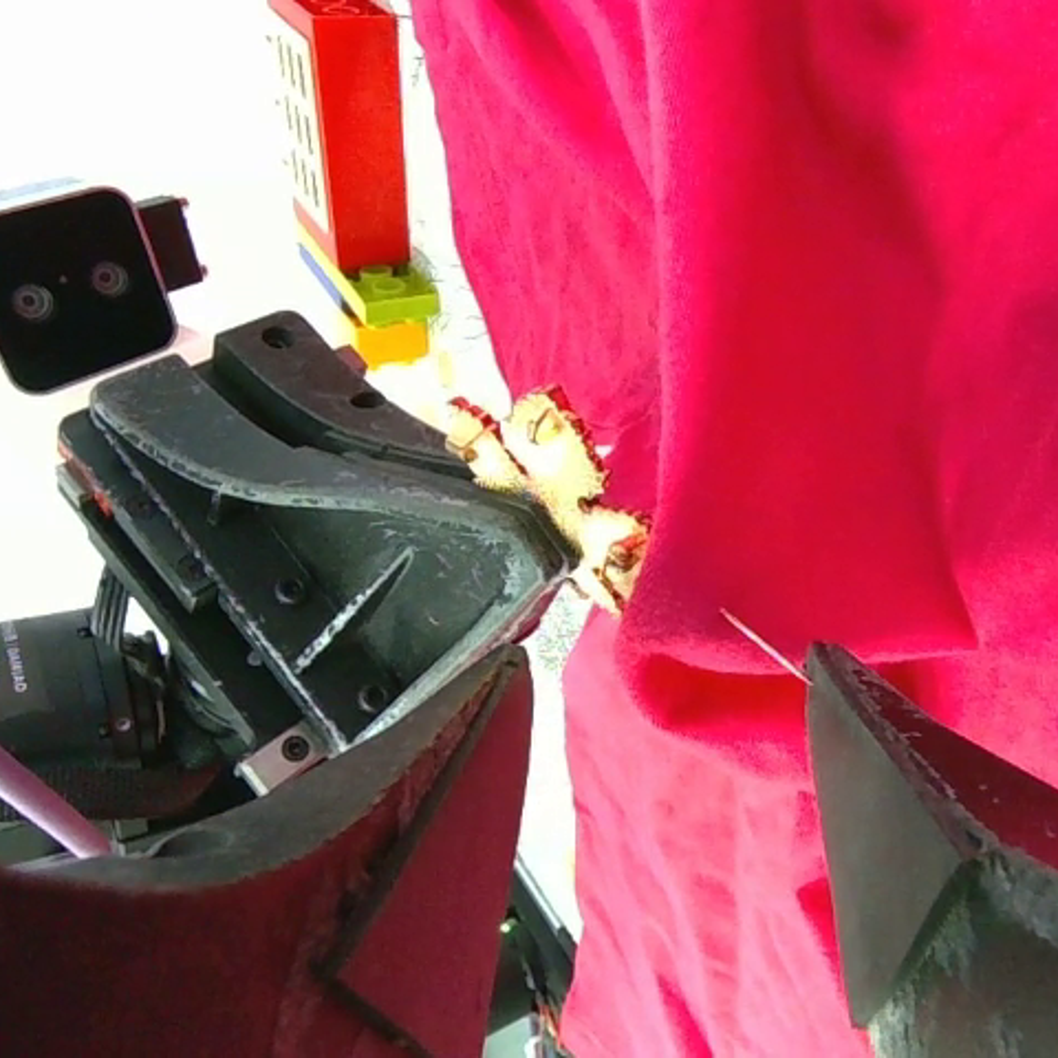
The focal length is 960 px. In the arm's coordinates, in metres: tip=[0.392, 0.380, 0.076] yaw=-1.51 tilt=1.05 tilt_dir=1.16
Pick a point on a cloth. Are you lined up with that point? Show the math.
Cloth: at (1056, 309)
Where the gripper would land if lowered vertically: (883, 578)
Gap right in the image ≈ 0.013 m
Gap up in the image ≈ 0.048 m
Image right, in the arm's axes = (cos(yaw), sin(yaw)) = (cos(-1.51), sin(-1.51)) = (0.061, -0.998)
Image up, in the arm's axes = (-sin(yaw), cos(yaw)) = (0.998, 0.061)
Move = gap right × image right + gap up × image up = 0.013 × (0.061, -0.998) + 0.048 × (0.998, 0.061) = (0.049, -0.010) m
Goal = tip + move = (0.392, 0.380) + (0.049, -0.010) = (0.441, 0.370) m
Length of the move = √(0.049² + (-0.010)²) = 0.050 m
Lined up (within 0.02 m)? 0.050 ≥ 0.02, so no
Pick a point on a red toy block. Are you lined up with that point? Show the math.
Red toy block: at (329, 65)
Where the gripper would land if lowered vertically: (883, 578)
Gap right in the image ≈ -0.293 m
Gap up in the image ≈ 0.083 m
Image right, in the arm's axes = (cos(yaw), sin(yaw)) = (cos(-1.51), sin(-1.51)) = (0.061, -0.998)
Image up, in the arm's axes = (-sin(yaw), cos(yaw)) = (0.998, 0.061)
Move = gap right × image right + gap up × image up = -0.293 × (0.061, -0.998) + 0.083 × (0.998, 0.061) = (0.065, 0.297) m
Goal = tip + move = (0.392, 0.380) + (0.065, 0.297) = (0.457, 0.677) m
Length of the move = √(0.065² + 0.297²) = 0.304 m
Lined up (within 0.02 m)? 0.304 ≥ 0.02, so no
